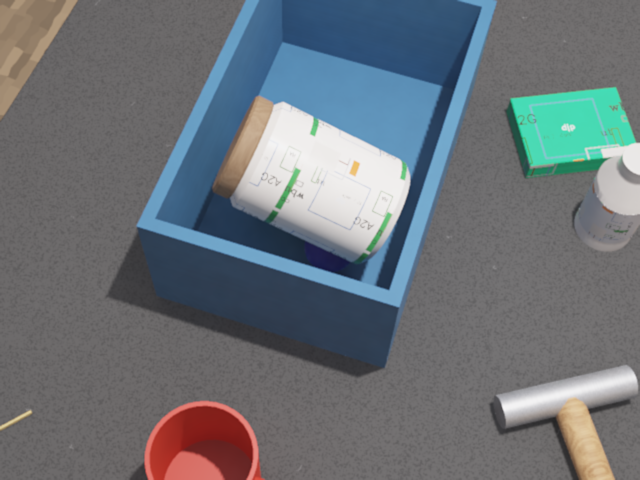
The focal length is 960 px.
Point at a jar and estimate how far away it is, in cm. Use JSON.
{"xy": [313, 180], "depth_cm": 69.5}
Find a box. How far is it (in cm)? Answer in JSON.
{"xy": [568, 131], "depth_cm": 87.5}
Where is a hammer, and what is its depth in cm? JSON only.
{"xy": [571, 412], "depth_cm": 74.5}
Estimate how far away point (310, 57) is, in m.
0.931
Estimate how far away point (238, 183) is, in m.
0.702
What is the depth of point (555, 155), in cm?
86.2
